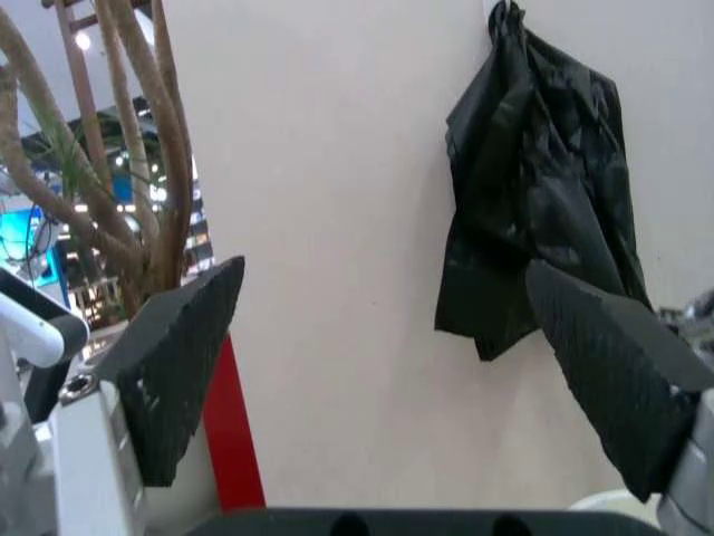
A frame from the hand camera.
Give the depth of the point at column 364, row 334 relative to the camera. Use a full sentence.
In camera coordinates, the point at column 364, row 334 has a depth of 660 millimeters.

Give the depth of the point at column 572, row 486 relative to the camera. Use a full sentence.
In camera coordinates, the point at column 572, row 486 has a depth of 673 millimeters.

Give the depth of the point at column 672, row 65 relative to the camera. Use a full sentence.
In camera coordinates, the point at column 672, row 65 has a depth of 585 millimeters.

